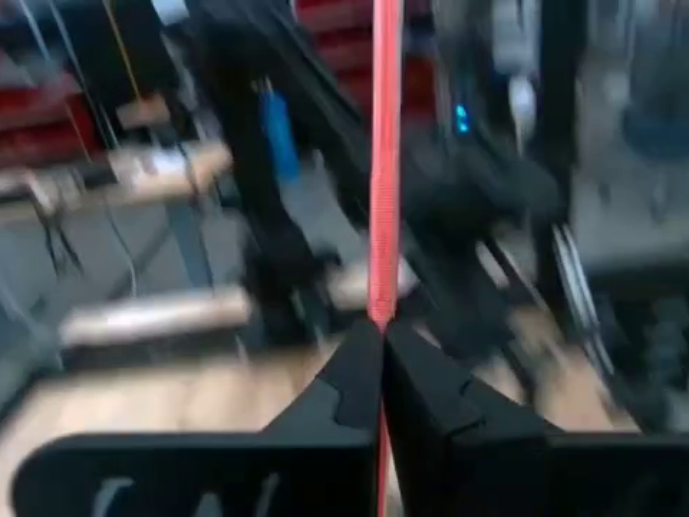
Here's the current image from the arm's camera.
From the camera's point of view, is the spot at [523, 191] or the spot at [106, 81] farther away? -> spot at [106, 81]
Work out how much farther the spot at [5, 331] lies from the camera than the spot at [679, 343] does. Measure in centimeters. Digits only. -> 195.8
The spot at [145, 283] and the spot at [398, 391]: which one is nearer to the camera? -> spot at [398, 391]
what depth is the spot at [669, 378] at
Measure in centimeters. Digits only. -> 50.6
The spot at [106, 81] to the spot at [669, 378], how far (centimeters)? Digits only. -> 465.3
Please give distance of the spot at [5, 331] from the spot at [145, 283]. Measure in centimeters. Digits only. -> 76.6
